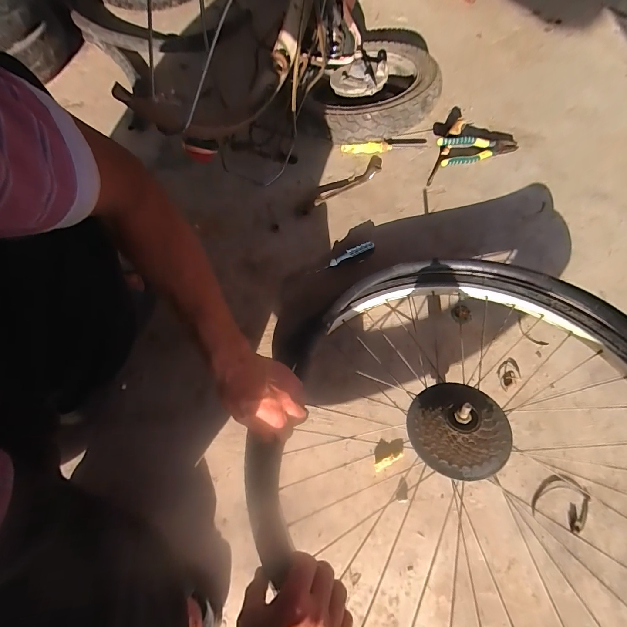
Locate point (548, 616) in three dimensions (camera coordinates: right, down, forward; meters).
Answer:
(0.322, 0.414, 0.467)

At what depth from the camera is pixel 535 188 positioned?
75.8cm

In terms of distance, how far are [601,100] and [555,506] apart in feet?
3.151

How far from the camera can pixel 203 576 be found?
19.18 inches

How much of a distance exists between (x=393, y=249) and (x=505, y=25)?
0.887 m

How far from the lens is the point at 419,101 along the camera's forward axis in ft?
2.385

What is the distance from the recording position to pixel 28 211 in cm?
26.6

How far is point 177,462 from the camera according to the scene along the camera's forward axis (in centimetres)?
61.3

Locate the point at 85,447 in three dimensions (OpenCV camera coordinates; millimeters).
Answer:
(-383, 226, 574)

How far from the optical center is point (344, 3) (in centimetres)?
81.0

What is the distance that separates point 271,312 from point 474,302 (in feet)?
1.271

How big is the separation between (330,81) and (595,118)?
2.144 feet

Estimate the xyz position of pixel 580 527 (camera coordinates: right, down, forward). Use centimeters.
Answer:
(39.6, 31.8, 50.7)

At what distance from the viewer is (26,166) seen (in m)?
0.248

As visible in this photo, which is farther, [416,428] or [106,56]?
[106,56]

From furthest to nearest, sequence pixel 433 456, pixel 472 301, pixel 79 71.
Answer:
pixel 79 71
pixel 472 301
pixel 433 456

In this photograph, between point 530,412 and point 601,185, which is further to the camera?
point 601,185

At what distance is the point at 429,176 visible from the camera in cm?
80.9

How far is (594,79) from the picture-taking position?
0.870 m

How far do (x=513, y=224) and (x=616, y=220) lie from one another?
0.222 meters

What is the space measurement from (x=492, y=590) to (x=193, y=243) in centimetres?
62.1

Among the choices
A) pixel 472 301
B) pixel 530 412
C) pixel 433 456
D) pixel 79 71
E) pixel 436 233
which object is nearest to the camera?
pixel 433 456

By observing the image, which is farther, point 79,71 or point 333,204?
point 79,71
